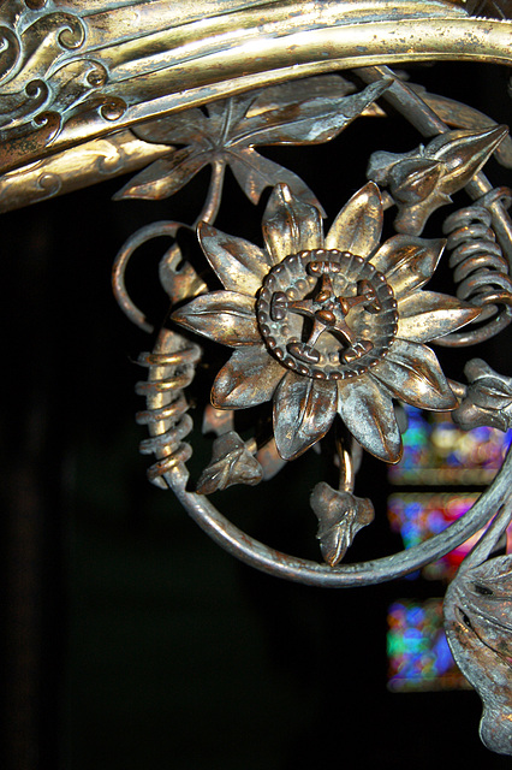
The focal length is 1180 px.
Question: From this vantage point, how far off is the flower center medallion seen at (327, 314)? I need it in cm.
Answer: About 43.1 centimeters

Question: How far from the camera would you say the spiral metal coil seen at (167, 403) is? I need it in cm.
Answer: About 47.5 centimeters

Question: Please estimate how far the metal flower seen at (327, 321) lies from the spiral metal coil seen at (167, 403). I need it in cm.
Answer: About 8.1 centimeters

